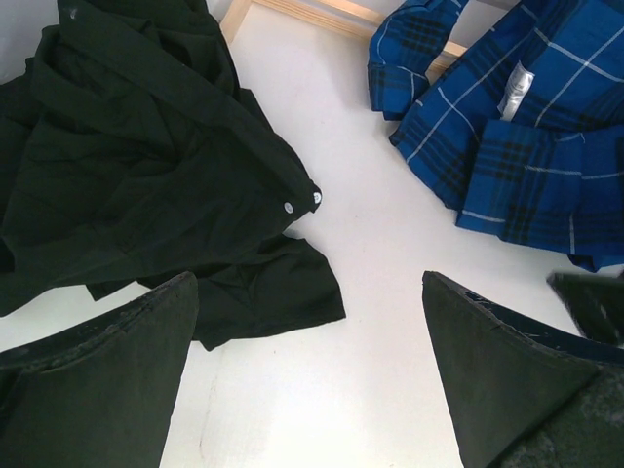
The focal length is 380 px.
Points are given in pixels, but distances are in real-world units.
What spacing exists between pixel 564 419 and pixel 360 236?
33.5 cm

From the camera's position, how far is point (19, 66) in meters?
0.394

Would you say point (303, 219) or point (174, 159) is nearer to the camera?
point (174, 159)

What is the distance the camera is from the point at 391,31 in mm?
422

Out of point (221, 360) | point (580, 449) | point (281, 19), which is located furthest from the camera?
point (281, 19)

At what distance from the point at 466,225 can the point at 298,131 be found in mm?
211

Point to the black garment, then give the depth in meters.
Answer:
(127, 147), 0.318 meters

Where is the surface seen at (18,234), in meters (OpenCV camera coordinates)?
(-0.217, 0.000, 0.274)

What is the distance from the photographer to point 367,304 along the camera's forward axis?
37.9cm

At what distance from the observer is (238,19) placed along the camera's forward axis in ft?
1.467

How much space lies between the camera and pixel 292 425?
0.336 metres

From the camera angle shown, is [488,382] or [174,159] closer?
[488,382]

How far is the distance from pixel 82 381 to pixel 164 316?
4.0 cm

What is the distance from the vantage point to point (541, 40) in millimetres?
357

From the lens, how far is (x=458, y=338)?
11.3 centimetres

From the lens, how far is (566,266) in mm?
431

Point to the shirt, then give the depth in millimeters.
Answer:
(526, 136), 391 millimeters

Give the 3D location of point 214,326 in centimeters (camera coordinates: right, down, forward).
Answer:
(-8.8, 8.0, 33.2)

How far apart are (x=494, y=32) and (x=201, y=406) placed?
1.629 feet
